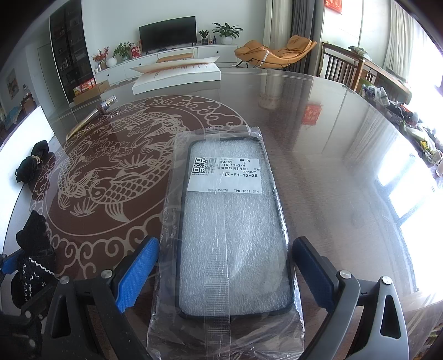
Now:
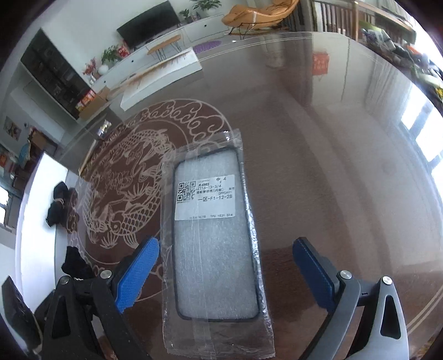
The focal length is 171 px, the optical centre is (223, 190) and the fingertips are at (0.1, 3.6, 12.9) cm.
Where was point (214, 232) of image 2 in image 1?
[238, 207]
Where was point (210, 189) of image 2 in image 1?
[233, 167]
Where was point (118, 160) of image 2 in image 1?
[118, 131]
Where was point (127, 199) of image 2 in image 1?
[121, 167]
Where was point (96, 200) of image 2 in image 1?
[79, 165]
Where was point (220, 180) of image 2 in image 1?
[244, 161]
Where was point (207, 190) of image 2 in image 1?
[230, 167]
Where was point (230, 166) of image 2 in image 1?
[254, 152]
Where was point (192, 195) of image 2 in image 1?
[211, 169]
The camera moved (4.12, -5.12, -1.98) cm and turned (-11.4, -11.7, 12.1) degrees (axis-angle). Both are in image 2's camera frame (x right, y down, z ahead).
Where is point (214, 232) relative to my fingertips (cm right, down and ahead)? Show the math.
Match in image 1: (238, 207)
Lens distortion: small
With the camera's turn undone = (238, 207) rotated by (11.4, 11.7, -12.1) degrees = (274, 165)
Disparity in y = 165 − 232 = -67 px
Pixels from centre = 165 − 190 = -25 px
Depth = (focal length × move down − pixels from centre × move ahead) / disparity = (171 × (-5.12) − (-25) × (-1.98)) / (-67) = (-875.52 − 49.5) / (-67) = -925.02 / (-67) = 13.8 cm
Right of the camera = (x − centre x) × depth / focal length = (214 − 223) × 13.8 / 171 = -0.7 cm
Down from the camera = (y − centre y) × depth / focal length = (232 − 190) × 13.8 / 171 = 3.4 cm
From the fingertips = (right, down, depth) − fingertips = (-0.7, 3.4, 13.8) − (0.1, 3.6, 12.9) = (-0.8, -0.2, 0.9) cm
Is that point where the fingertips would close? maybe
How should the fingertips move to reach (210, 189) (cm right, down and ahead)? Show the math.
Match in image 1: (233, 167)
Lens distortion: small
With the camera's turn undone = (233, 167) rotated by (11.4, 11.7, -12.1) degrees = (261, 124)
Disparity in y = 124 − 189 = -65 px
Pixels from centre = 124 − 190 = -66 px
Depth = (focal length × move down − pixels from centre × move ahead) / disparity = (171 × (-5.12) − (-66) × (-1.98)) / (-65) = (-875.52 − 130.68) / (-65) = -1006.2 / (-65) = 15.5 cm
Right of the camera = (x − centre x) × depth / focal length = (210 − 223) × 15.5 / 171 = -1.2 cm
Down from the camera = (y − centre y) × depth / focal length = (189 − 190) × 15.5 / 171 = -0.1 cm
From the fingertips = (right, down, depth) − fingertips = (-1.2, -0.1, 15.5) − (0.1, 3.6, 12.9) = (-1.3, -3.7, 2.6) cm
Is that point where the fingertips would close? no
